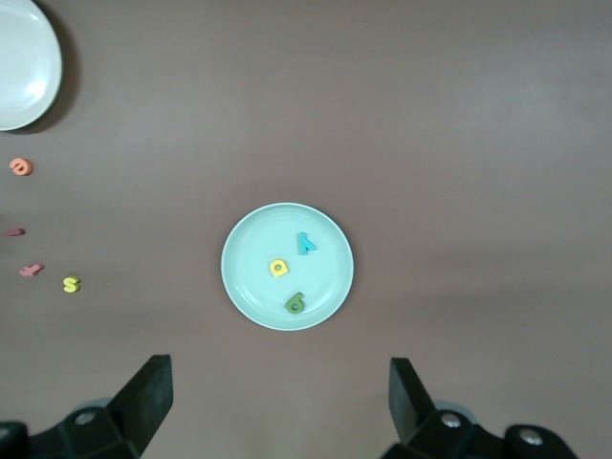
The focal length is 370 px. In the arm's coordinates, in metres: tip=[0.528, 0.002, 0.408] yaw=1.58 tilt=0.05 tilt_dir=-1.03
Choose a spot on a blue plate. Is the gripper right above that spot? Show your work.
Blue plate: at (296, 238)
Where the gripper would land: (309, 232)
Gap right in the picture ≈ -0.019 m
Gap up in the picture ≈ -0.009 m
Picture right, in the arm's axes = (cos(yaw), sin(yaw)) = (cos(1.58), sin(1.58)) = (-0.009, 1.000)
Picture up, in the arm's axes = (-sin(yaw), cos(yaw)) = (-1.000, -0.009)
Move = gap right × picture right + gap up × picture up = -0.019 × (-0.009, 1.000) + (-0.009) × (-1.000, -0.009) = (0.009, -0.019) m
Goal = tip + move = (0.528, 0.002) + (0.009, -0.019) = (0.537, -0.017) m
Length of the move = √(0.009² + (-0.019)²) = 0.021 m
Lined up (within 0.02 m)? 0.021 ≥ 0.02, so no
